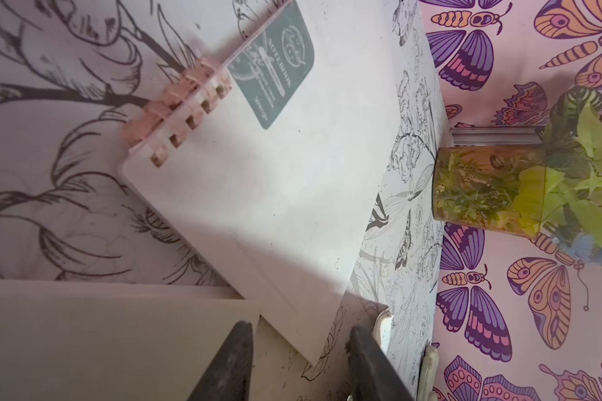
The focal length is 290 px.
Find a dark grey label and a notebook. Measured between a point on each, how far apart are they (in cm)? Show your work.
Dark grey label: pixel (269, 69), depth ≈ 14.2 cm
Notebook: pixel (258, 158), depth ≈ 13.9 cm
Offset in the image plane ≈ 4.2 cm
Depth offset = 14.2 - 13.9 = 0.3 cm
Distance = sqrt(offset in the image plane^2 + depth offset^2) = sqrt(4.2^2 + 0.3^2) = 4.2 cm
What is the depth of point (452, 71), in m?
0.552
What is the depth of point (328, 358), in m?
0.232
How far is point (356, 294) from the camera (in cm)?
27.3
